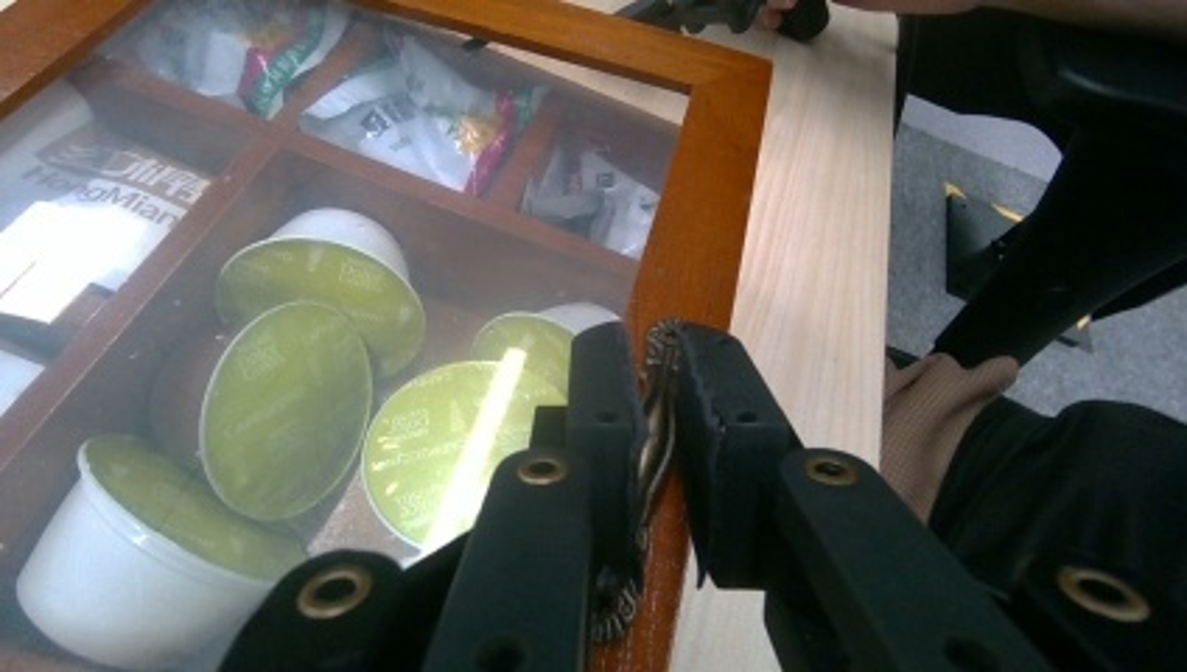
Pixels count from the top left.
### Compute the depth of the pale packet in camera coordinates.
0.146 m

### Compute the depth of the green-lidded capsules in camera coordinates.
0.119 m

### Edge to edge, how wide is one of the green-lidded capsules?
0.031 m

